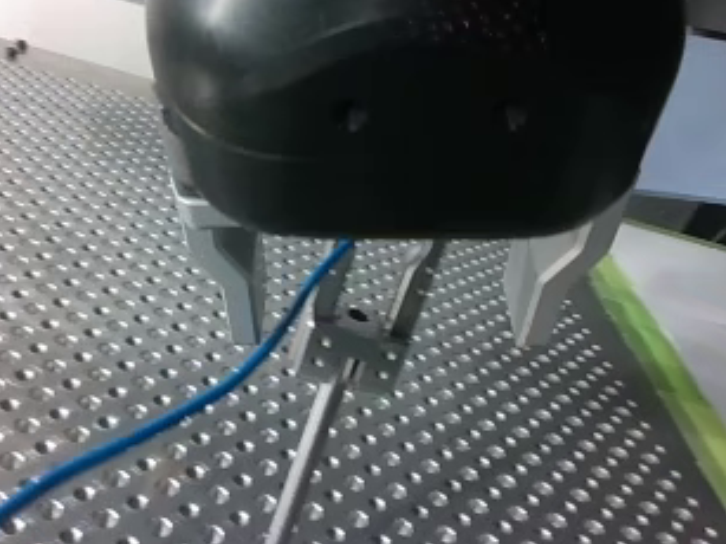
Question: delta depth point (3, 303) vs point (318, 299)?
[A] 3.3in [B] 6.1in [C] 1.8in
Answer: B

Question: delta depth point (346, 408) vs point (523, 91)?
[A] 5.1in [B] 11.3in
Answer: B

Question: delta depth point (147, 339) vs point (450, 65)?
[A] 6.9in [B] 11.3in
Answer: B

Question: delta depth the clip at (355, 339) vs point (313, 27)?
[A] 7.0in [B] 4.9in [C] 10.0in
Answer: B

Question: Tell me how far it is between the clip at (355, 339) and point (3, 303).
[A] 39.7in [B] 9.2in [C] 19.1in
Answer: B

